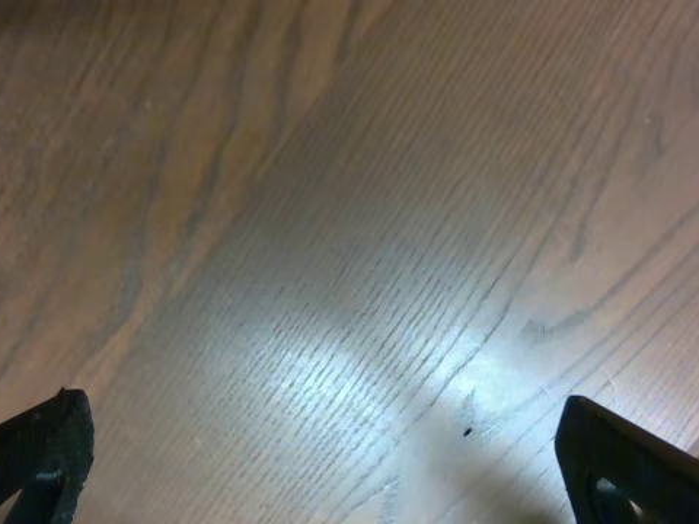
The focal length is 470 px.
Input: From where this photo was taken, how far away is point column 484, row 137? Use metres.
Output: Roughly 0.254 m.
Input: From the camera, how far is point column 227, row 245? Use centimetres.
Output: Point column 227, row 245 sits about 23.7 cm away.
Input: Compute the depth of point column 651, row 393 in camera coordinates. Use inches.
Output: Close to 13.1 in.
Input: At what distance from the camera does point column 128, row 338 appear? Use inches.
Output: Close to 9.3 in.
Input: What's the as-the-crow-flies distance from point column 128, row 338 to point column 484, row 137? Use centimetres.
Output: It comes to 21.4 cm.
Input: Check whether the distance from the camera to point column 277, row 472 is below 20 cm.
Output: no
